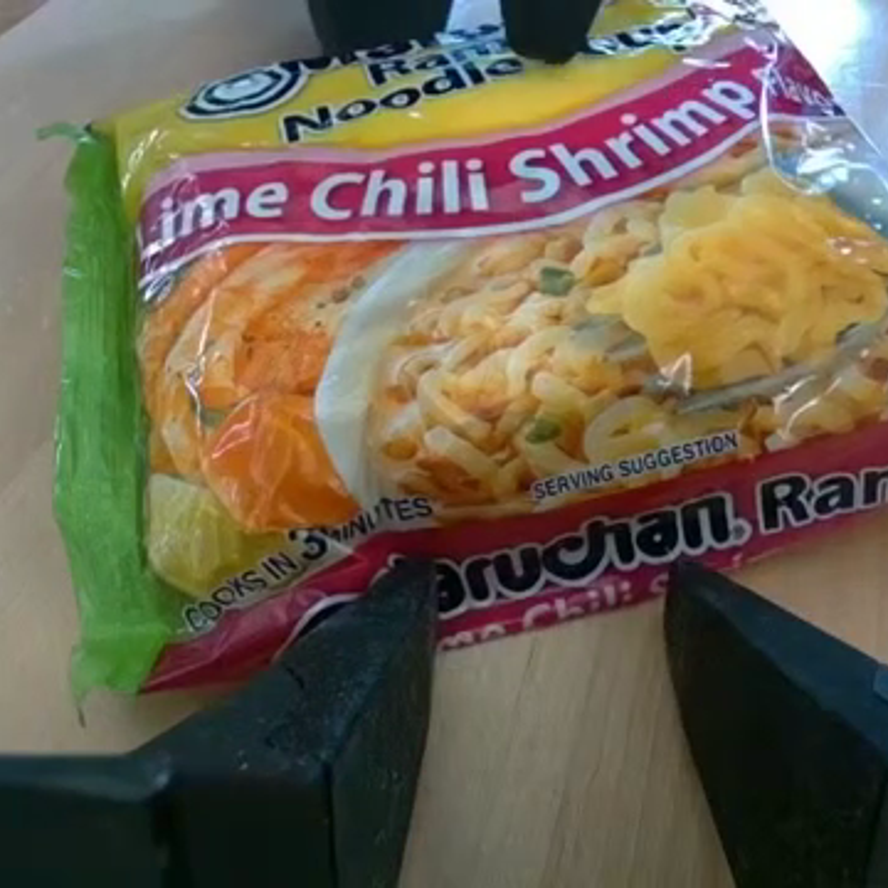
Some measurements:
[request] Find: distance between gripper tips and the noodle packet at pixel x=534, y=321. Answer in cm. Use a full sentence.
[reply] The separation between the fingertips and the noodle packet at pixel x=534, y=321 measures 3.7 centimetres.
